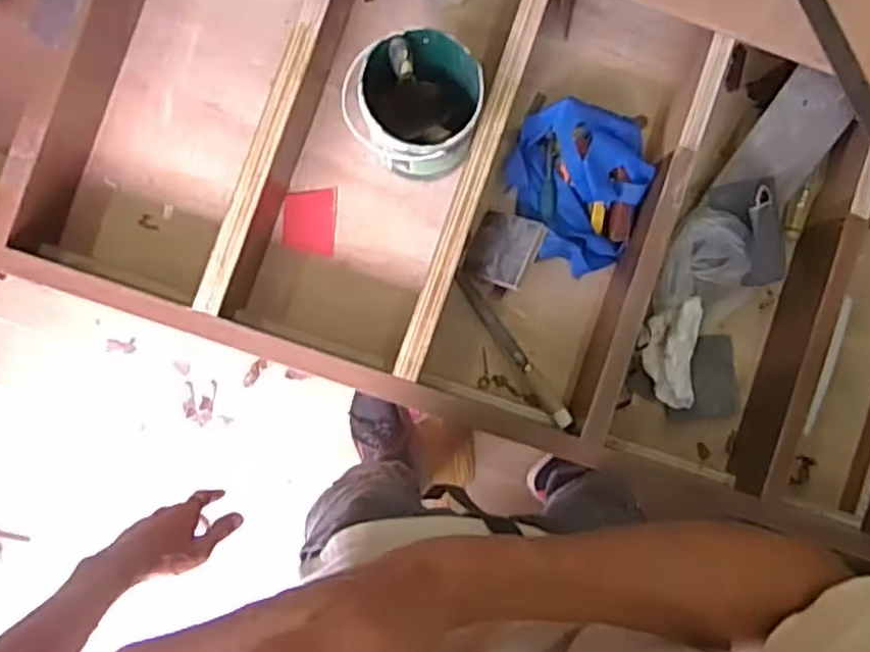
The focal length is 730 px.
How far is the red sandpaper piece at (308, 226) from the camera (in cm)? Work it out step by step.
Edges: (314, 189), (314, 255)
Physical size: about 10.9 cm
Apparent size = 255 - 189 = 66 px
Depth = focal length * physical size / apparent size = 730 * 10.9 / 66 = 120.6 cm
